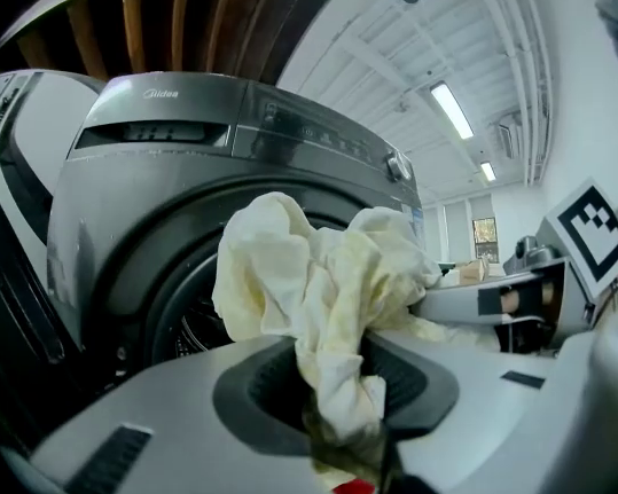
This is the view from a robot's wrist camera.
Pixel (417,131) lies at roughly 2.05 m from the camera.
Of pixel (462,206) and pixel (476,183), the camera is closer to pixel (476,183).
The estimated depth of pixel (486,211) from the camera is 3.35 m.
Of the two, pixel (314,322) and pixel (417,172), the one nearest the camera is pixel (314,322).
